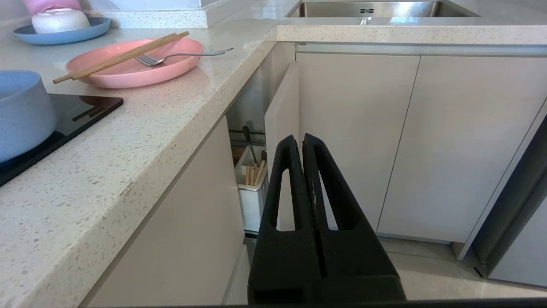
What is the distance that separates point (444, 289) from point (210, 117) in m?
1.068

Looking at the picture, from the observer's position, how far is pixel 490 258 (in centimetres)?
96.9

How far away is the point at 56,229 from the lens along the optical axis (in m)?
0.188

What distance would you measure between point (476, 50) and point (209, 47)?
61.8 cm

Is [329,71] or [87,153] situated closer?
[87,153]

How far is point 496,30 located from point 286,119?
1.687 ft

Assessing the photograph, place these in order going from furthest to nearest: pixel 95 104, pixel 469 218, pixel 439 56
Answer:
pixel 469 218
pixel 439 56
pixel 95 104

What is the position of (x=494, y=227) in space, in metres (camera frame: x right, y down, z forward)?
(0.742, 0.246, 0.955)

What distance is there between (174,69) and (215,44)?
0.230 meters

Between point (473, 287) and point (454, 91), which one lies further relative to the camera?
point (473, 287)

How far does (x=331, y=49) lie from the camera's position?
74.9 centimetres

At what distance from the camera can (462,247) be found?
1.043 metres

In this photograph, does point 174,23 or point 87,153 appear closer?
point 87,153

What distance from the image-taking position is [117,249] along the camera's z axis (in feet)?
0.723

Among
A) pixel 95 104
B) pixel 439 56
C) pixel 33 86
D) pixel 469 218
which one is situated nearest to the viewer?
pixel 33 86

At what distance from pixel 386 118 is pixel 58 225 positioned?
80.0 centimetres

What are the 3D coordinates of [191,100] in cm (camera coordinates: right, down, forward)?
(-10.3, -6.7, 36.1)

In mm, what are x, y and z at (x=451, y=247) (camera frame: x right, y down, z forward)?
(702, 369, 1123)

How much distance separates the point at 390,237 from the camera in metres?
1.184

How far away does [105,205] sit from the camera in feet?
0.678

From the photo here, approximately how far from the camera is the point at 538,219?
81.8 centimetres

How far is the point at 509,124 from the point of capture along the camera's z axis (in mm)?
762

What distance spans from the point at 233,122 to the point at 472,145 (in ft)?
2.275
